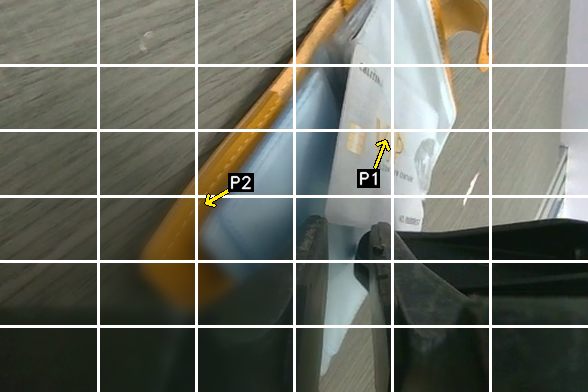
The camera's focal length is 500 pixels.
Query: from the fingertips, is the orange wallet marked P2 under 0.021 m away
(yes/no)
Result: no
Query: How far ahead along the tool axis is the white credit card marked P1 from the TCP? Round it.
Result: 0.04 m
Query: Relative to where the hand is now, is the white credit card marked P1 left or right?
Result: right
